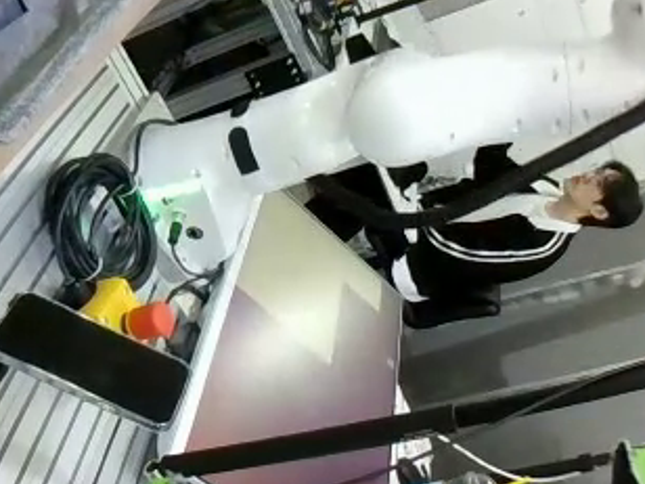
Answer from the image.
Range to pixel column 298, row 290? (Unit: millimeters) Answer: Approx. 1114 millimeters
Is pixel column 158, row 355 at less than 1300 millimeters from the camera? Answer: Yes
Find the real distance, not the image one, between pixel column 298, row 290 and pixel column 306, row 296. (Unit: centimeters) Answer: Approx. 1.9 centimeters
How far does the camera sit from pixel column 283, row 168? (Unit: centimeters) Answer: Approx. 89.8 centimeters
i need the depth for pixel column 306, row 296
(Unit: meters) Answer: Approx. 1.125 meters
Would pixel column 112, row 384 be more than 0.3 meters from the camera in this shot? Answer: Yes
